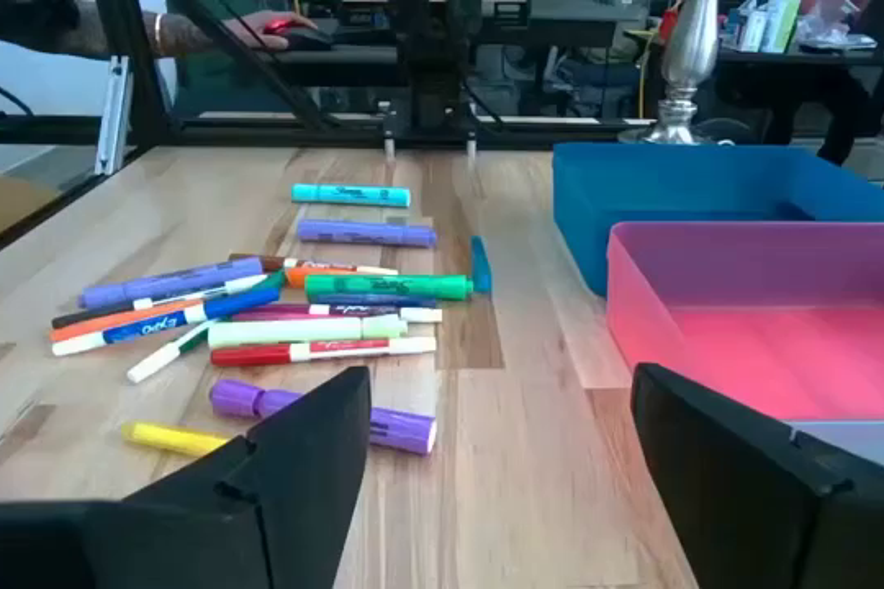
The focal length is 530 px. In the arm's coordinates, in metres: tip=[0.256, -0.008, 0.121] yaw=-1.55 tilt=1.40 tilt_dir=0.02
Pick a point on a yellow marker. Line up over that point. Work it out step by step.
Yellow marker: pixel (189, 442)
Spot straight below the gripper: below the picture
Error right in the picture: about -0.145 m
Error up in the picture: about 0.105 m
Picture right, in the arm's axes = (cos(yaw), sin(yaw)) = (cos(-1.55), sin(-1.55)) = (0.021, -1.000)
Picture up, in the arm's axes = (-sin(yaw), cos(yaw)) = (1.000, 0.021)
Move = error right * picture right + error up * picture up = -0.145 * (0.021, -1.000) + 0.105 * (1.000, 0.021) = (0.102, 0.147) m
New position = tip + move = (0.256, -0.008) + (0.102, 0.147) = (0.358, 0.139) m
Distance to move = sqrt(0.102^2 + 0.147^2) = 0.179 m
Already lined up (within 0.02 m)? 0.179 >= 0.02, so no
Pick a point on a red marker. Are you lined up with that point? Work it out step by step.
Red marker: pixel (320, 350)
Spot straight below the gripper: below the picture
Error right in the picture: about -0.095 m
Error up in the picture: about 0.179 m
Picture right, in the arm's axes = (cos(yaw), sin(yaw)) = (cos(-1.55), sin(-1.55)) = (0.021, -1.000)
Picture up, in the arm's axes = (-sin(yaw), cos(yaw)) = (1.000, 0.021)
Move = error right * picture right + error up * picture up = -0.095 * (0.021, -1.000) + 0.179 * (1.000, 0.021) = (0.177, 0.099) m
New position = tip + move = (0.256, -0.008) + (0.177, 0.099) = (0.433, 0.091) m
Distance to move = sqrt(0.177^2 + 0.099^2) = 0.203 m
Lined up (within 0.02 m)? 0.203 >= 0.02, so no
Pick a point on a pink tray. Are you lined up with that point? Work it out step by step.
Pink tray: pixel (802, 313)
Spot straight below the gripper: below the picture
Error right in the picture: about 0.245 m
Error up in the picture: about 0.243 m
Picture right, in the arm's axes = (cos(yaw), sin(yaw)) = (cos(-1.55), sin(-1.55)) = (0.021, -1.000)
Picture up, in the arm's axes = (-sin(yaw), cos(yaw)) = (1.000, 0.021)
Move = error right * picture right + error up * picture up = 0.245 * (0.021, -1.000) + 0.243 * (1.000, 0.021) = (0.248, -0.240) m
New position = tip + move = (0.256, -0.008) + (0.248, -0.240) = (0.504, -0.248) m
Distance to move = sqrt(0.248^2 + (-0.240)^2) = 0.345 m
Lined up (within 0.02 m)? 0.345 >= 0.02, so no
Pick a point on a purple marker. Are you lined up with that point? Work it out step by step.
Purple marker: pixel (344, 231)
Spot straight below the gripper: below the picture
Error right in the picture: about -0.109 m
Error up in the picture: about 0.340 m
Picture right, in the arm's axes = (cos(yaw), sin(yaw)) = (cos(-1.55), sin(-1.55)) = (0.021, -1.000)
Picture up, in the arm's axes = (-sin(yaw), cos(yaw)) = (1.000, 0.021)
Move = error right * picture right + error up * picture up = -0.109 * (0.021, -1.000) + 0.340 * (1.000, 0.021) = (0.338, 0.116) m
New position = tip + move = (0.256, -0.008) + (0.338, 0.116) = (0.594, 0.108) m
Distance to move = sqrt(0.338^2 + 0.116^2) = 0.357 m
Lined up (within 0.02 m)? 0.357 >= 0.02, so no
